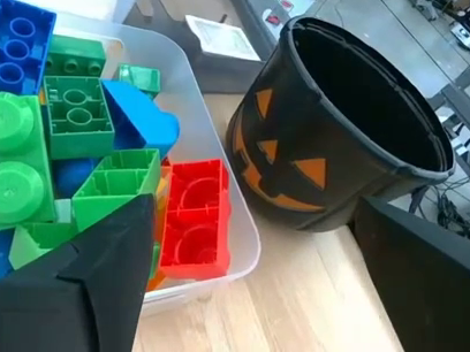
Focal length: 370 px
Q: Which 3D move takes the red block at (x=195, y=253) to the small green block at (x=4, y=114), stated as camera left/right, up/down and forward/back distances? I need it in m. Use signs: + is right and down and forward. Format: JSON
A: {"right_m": -0.084, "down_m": -0.067, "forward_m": -0.019}
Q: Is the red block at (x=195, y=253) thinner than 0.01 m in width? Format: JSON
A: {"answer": false}
